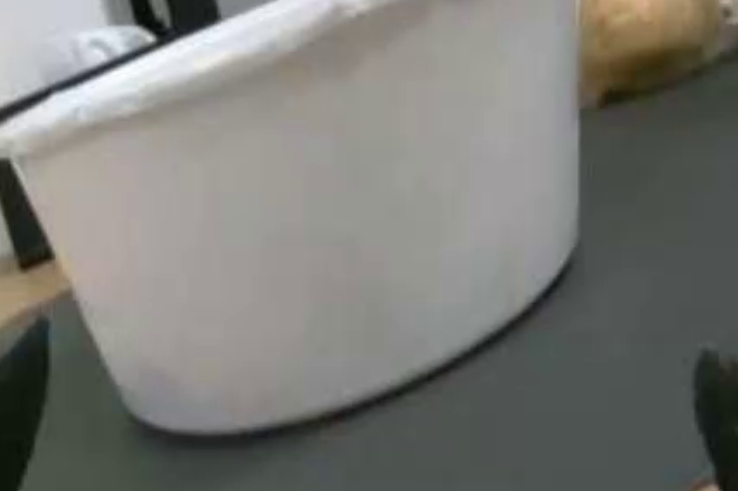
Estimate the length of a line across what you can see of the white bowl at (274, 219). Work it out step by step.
True size ≈ 17.2 cm
Edge pixels: (78, 301), (576, 93)
Size in pixels = √((576 − 78)² + (301 − 93)²) = 540 px
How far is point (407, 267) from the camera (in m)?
0.245
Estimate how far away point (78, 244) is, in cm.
26.5
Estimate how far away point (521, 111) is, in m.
0.250
